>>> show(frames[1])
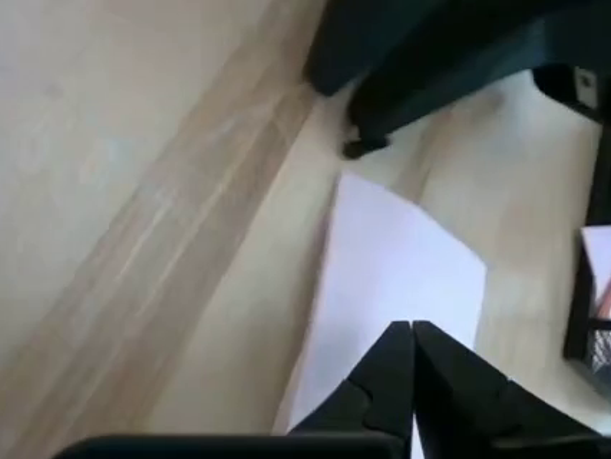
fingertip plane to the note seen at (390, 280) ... 37 mm
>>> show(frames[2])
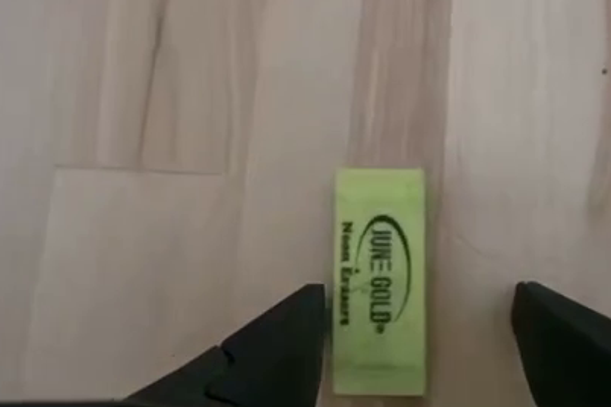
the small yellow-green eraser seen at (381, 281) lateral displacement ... Left: 9 mm
